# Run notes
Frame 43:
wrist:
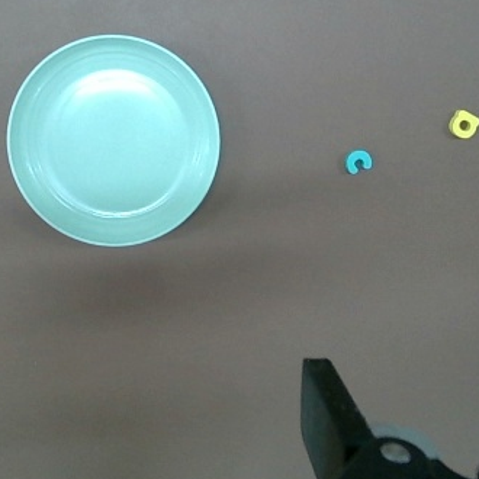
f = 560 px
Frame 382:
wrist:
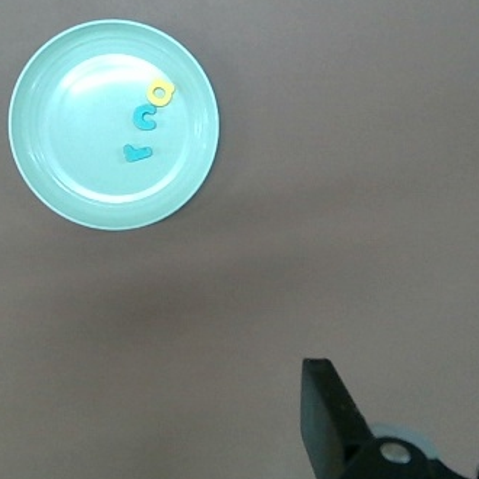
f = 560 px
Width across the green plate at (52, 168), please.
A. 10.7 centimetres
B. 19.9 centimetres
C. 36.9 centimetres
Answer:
B
